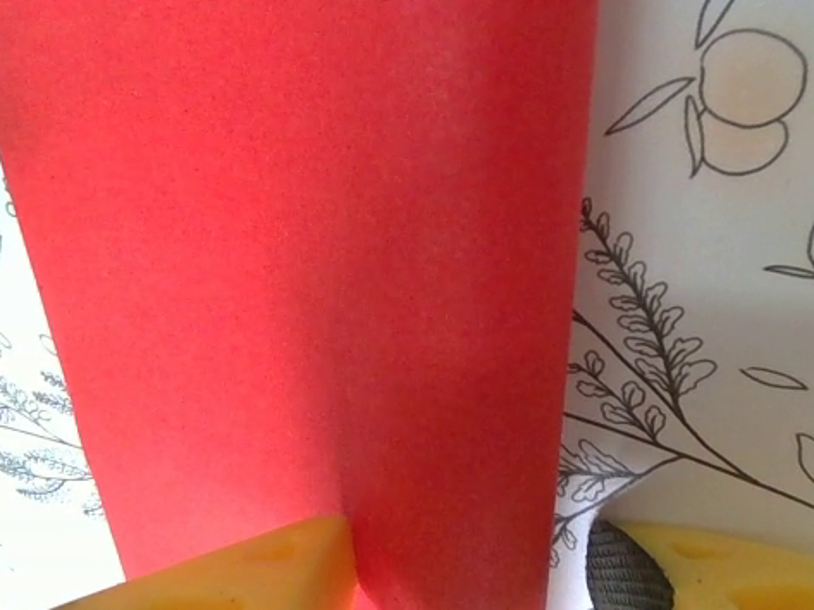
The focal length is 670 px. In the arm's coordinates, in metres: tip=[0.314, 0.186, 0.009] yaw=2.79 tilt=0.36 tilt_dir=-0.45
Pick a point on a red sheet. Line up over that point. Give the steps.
Red sheet: at (288, 97)
Going straight down, the gripper lands at: (490, 541)
Gap right in the image ≈ -0.022 m
Gap up in the image ≈ 0.059 m
Image right, in the arm's axes = (cos(yaw), sin(yaw)) = (cos(2.79), sin(2.79)) = (-0.939, 0.344)
Image up, in the arm's axes = (-sin(yaw), cos(yaw)) = (-0.344, -0.939)
Move = gap right · image right + gap up · image up = -0.022 · (-0.939, 0.344) + 0.059 · (-0.344, -0.939) = (0.000, -0.063) m
Goal = tip + move = (0.314, 0.186) + (0.000, -0.063) = (0.314, 0.123) m
Length of the move = √(0.000² + (-0.063)²) = 0.063 m
Lined up to begin with (within 0.02 m)? 0.063 ≥ 0.02, so no
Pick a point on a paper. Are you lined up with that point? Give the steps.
Paper: at (799, 367)
Going straight down, the gripper lands at: (490, 541)
Gap right in the image ≈ 0.034 m
Gap up in the image ≈ 0.033 m
Image right, in the arm's axes = (cos(yaw), sin(yaw)) = (cos(2.79), sin(2.79)) = (-0.939, 0.344)
Image up, in the arm's axes = (-sin(yaw), cos(yaw)) = (-0.344, -0.939)
Move = gap right · image right + gap up · image up = 0.034 · (-0.939, 0.344) + 0.033 · (-0.344, -0.939) = (-0.043, -0.019) m
Goal = tip + move = (0.314, 0.186) + (-0.043, -0.019) = (0.271, 0.167) m
Length of the move = √((-0.043)² + (-0.019)²) = 0.047 m
Lined up (within 0.02 m)? 0.047 ≥ 0.02, so no
